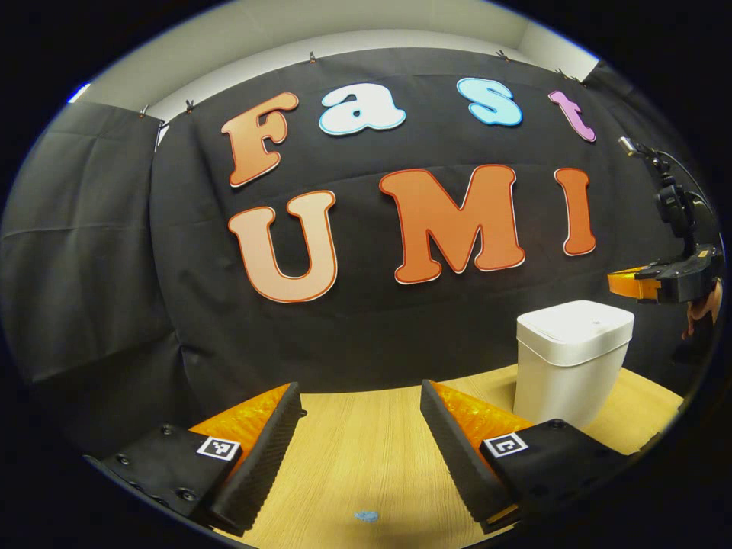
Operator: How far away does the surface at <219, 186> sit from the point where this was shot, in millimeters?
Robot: 658mm, roughly.
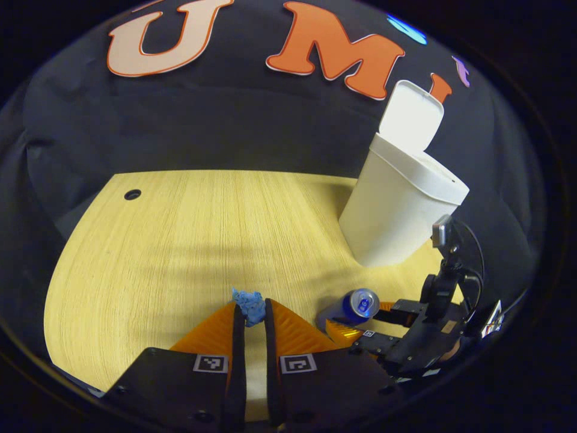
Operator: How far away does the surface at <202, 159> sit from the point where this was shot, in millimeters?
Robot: 446mm, roughly.
